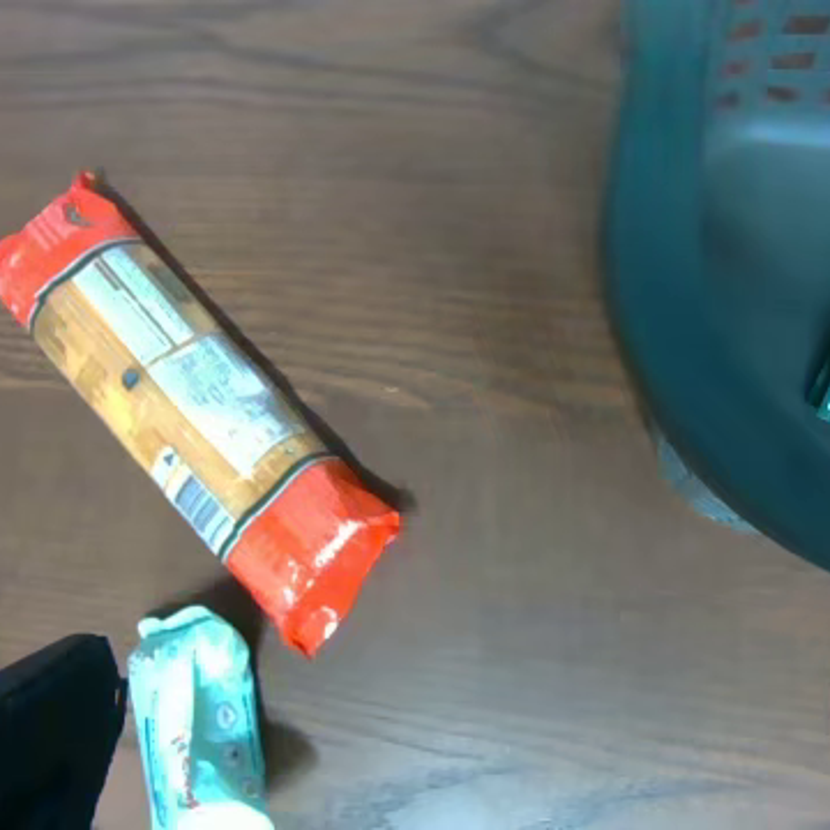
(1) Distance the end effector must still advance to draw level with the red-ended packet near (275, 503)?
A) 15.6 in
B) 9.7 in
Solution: B
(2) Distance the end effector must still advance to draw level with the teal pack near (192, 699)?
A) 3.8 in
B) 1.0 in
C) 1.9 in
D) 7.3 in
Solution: D
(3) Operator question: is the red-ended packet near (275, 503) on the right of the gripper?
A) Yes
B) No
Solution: B
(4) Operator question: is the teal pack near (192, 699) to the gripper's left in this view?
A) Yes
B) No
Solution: A
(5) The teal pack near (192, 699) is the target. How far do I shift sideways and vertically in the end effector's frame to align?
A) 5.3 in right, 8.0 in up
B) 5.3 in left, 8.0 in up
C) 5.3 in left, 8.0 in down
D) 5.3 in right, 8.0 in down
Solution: C
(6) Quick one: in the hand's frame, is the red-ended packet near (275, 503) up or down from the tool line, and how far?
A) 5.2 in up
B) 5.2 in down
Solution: B
